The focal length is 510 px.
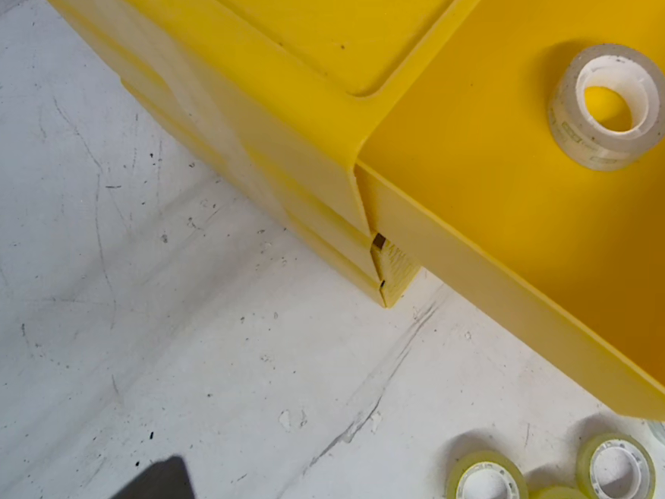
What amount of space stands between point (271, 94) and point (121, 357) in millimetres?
270

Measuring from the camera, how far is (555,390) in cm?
31.5

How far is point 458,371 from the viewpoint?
329 mm

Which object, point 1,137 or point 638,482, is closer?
point 638,482

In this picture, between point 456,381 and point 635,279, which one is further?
point 456,381

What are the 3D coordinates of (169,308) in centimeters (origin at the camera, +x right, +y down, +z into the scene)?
(-10.1, 3.4, 37.2)

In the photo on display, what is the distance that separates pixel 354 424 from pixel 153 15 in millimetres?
249

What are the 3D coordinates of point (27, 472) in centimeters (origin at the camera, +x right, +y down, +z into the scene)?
(-17.1, 12.0, 35.8)

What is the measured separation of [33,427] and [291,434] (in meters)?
0.155

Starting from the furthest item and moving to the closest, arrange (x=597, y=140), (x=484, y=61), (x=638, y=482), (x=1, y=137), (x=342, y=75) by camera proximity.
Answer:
1. (x=1, y=137)
2. (x=638, y=482)
3. (x=484, y=61)
4. (x=597, y=140)
5. (x=342, y=75)

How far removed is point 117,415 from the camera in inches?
14.11

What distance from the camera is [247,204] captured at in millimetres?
383

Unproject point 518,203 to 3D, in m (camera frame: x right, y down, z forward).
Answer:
(0.075, -0.017, 0.195)

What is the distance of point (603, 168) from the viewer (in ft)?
0.628

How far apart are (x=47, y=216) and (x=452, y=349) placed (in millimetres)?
291

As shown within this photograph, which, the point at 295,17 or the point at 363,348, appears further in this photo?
the point at 363,348

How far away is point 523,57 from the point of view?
0.688ft

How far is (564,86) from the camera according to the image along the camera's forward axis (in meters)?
0.188

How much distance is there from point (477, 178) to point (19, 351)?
0.318m

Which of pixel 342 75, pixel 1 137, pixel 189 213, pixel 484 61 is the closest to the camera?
pixel 342 75

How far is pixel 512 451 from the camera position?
0.311m

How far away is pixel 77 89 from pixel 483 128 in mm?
343

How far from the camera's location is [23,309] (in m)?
0.387
